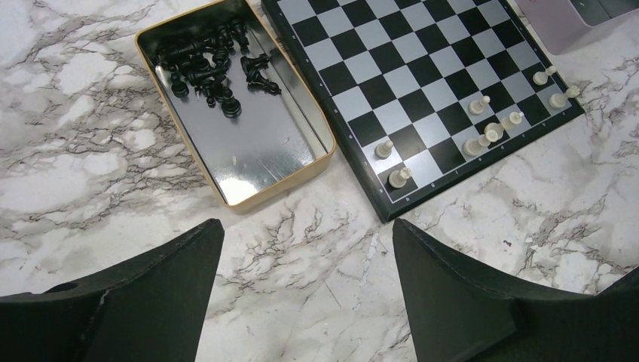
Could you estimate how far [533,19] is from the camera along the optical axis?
414 millimetres

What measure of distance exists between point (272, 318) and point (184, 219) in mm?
126

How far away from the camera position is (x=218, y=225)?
0.471 ft

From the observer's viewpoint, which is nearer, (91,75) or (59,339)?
(59,339)

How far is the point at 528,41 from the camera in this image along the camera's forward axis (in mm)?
393

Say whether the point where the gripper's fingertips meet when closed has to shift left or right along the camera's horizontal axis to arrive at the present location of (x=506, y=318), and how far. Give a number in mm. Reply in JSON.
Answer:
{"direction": "right", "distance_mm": 41}

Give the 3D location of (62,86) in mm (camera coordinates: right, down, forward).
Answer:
(-266, -100, 329)

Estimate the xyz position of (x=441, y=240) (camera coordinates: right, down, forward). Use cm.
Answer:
(12.4, 5.8, 33.9)

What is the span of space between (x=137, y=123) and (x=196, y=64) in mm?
85

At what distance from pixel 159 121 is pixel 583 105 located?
498mm

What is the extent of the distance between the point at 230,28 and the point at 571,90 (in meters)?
0.376

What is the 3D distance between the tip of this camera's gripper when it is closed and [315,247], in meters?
0.178

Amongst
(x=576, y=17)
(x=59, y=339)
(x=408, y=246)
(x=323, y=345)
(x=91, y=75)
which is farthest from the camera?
(x=576, y=17)

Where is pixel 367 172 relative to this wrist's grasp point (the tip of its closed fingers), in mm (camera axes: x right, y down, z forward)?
(52, -31, 180)

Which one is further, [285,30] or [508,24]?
[508,24]

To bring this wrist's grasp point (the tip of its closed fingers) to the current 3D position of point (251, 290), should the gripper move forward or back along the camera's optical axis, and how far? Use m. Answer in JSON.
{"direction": "forward", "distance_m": 0.157}

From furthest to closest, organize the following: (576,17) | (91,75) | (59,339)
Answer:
(576,17) → (91,75) → (59,339)

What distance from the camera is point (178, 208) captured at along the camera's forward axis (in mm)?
315

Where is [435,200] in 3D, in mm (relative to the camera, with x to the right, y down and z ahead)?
(121, 17, 349)

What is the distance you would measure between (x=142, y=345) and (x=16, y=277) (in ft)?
1.004

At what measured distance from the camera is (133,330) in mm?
78

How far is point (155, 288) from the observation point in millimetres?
88

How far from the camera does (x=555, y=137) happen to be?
1.264 ft

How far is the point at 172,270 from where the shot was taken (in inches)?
3.84

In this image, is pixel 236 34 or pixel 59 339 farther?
pixel 236 34

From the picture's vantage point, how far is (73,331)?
0.059 metres

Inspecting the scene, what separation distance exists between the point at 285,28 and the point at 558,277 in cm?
40.0
